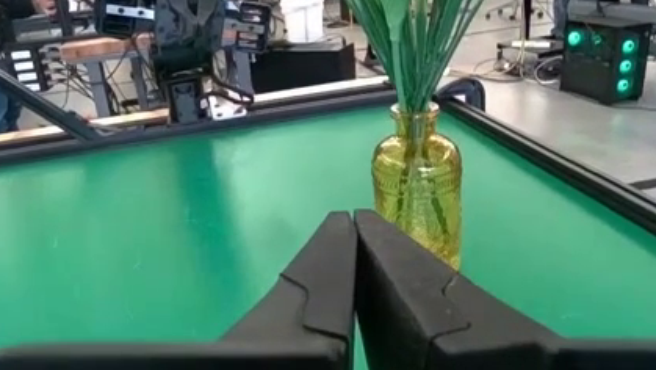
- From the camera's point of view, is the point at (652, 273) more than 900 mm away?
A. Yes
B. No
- B
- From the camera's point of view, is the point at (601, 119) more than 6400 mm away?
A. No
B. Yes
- A
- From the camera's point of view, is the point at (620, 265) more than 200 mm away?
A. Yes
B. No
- A
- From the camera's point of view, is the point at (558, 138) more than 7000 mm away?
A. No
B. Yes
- A
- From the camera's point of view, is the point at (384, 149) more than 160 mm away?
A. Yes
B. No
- A
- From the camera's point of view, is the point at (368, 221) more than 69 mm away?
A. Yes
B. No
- A
